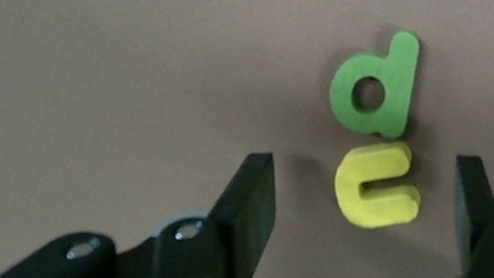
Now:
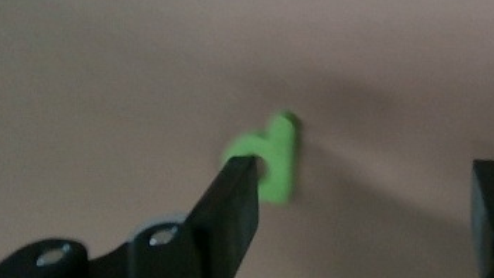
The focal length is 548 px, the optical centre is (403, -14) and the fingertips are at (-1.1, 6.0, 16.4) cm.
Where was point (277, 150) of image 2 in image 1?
[397, 72]
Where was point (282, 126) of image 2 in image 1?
[405, 44]
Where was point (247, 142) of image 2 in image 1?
[363, 64]
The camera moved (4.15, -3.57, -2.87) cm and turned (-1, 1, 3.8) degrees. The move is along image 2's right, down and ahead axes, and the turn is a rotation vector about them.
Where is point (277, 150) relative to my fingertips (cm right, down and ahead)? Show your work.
In image 1: (397, 72)
Lens distortion: small
Corrected for the turn = (397, 72) rotated by (1, -1, -3.8) degrees = (393, 63)
Disparity in x = 393 - 277 = 116 px
Pixels from centre = 393 - 403 = -10 px
Depth = (focal length * move right - pixels from centre * move ahead) / disparity = (548 * 4.15 - (-10) * (-2.87)) / 116 = (2274.2 - 28.7) / 116 = 2245.5 / 116 = 19.4 cm
Right of the camera = (x - centre x) * depth / focal length = (277 - 403) * 19.4 / 548 = -4.5 cm
Down from the camera = (y - centre y) * depth / focal length = (150 - (-14)) * 19.4 / 548 = 5.8 cm
From the fingertips = (right, down, depth) - fingertips = (-4.5, 5.8, 19.4) - (-1.1, 6.0, 16.4) = (-3.4, -0.2, 3.0) cm
If I closed now, would that point be between the fingertips? no
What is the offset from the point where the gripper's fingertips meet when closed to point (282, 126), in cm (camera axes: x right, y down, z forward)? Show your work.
In image 1: (405, 44)
Lens distortion: small
Corrected for the turn = (405, 44) rotated by (1, -1, -3.8) degrees = (399, 34)
Disparity in x = 399 - 282 = 117 px
Pixels from centre = 399 - 403 = -4 px
Depth = (focal length * move right - pixels from centre * move ahead) / disparity = (548 * 4.15 - (-4) * (-2.87)) / 117 = (2274.2 - 11.48) / 117 = 2262.72 / 117 = 19.3 cm
Right of the camera = (x - centre x) * depth / focal length = (282 - 403) * 19.3 / 548 = -4.3 cm
Down from the camera = (y - centre y) * depth / focal length = (126 - (-14)) * 19.3 / 548 = 4.9 cm
From the fingertips = (right, down, depth) - fingertips = (-4.3, 4.9, 19.3) - (-1.1, 6.0, 16.4) = (-3.2, -1.1, 2.9) cm
If I closed now, would that point be between the fingertips? no
